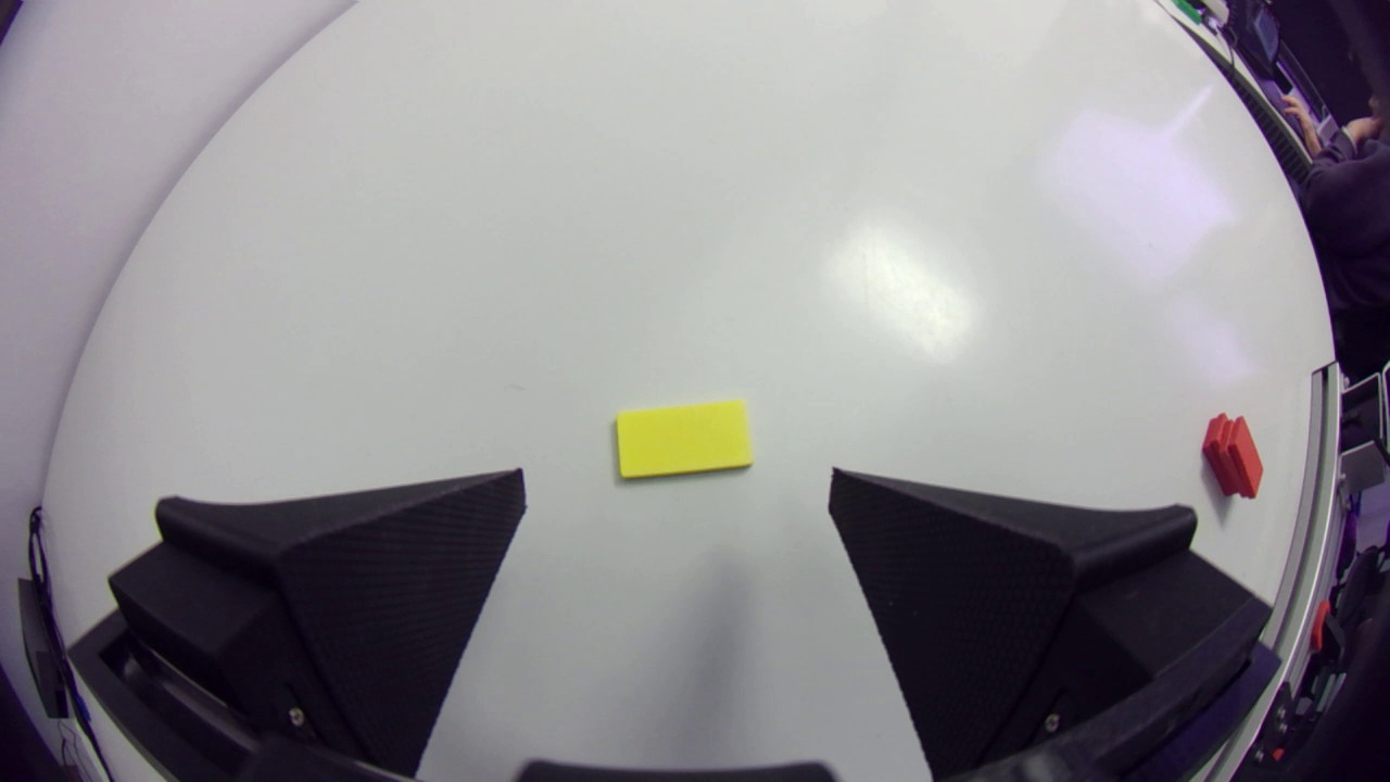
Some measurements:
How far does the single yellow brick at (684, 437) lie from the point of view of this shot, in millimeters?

155 mm.

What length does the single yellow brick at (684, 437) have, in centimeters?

4.2 cm.

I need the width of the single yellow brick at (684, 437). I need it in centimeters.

2.2 cm.

